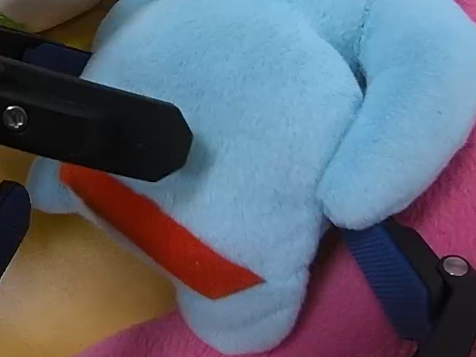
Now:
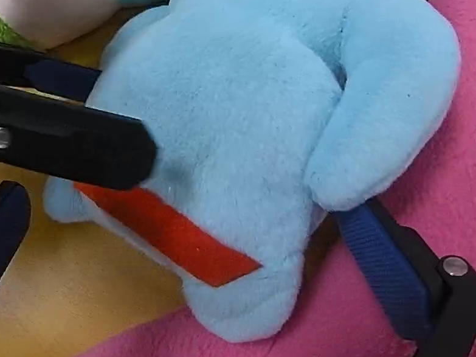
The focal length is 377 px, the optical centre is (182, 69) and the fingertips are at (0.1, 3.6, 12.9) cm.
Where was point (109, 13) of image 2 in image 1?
out of view
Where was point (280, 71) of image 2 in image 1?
[299, 69]
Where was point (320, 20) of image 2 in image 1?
[339, 10]
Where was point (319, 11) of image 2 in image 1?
[338, 0]
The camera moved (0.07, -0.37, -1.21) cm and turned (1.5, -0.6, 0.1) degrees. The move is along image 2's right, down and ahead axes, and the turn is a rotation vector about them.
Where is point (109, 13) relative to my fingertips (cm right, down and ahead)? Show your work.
Same point in image 1: out of view, so can't triangulate
Depth by eye ≈ 21.9 cm
Right of the camera = (x - centre x) × depth / focal length = (109 - 182) × 21.9 / 377 = -4.2 cm
Down from the camera = (y - centre y) × depth / focal length = (13 - 69) × 21.9 / 377 = -3.3 cm
From the fingertips = (right, down, depth) - fingertips = (-4.2, -3.3, 21.9) - (0.1, 3.6, 12.9) = (-4.3, -6.9, 9.0) cm
Between the fingers? no
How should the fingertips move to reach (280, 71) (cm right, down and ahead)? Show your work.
Same point in image 1: (299, 69)
Lens distortion: too large to triangulate
Depth by eye ≈ 11.3 cm
Right of the camera = (x - centre x) × depth / focal length = (280 - 182) × 11.3 / 377 = 2.9 cm
Down from the camera = (y - centre y) × depth / focal length = (71 - 69) × 11.3 / 377 = 0.1 cm
From the fingertips = (right, down, depth) - fingertips = (2.9, 0.1, 11.3) - (0.1, 3.6, 12.9) = (2.8, -3.5, -1.6) cm
Between the fingers? no
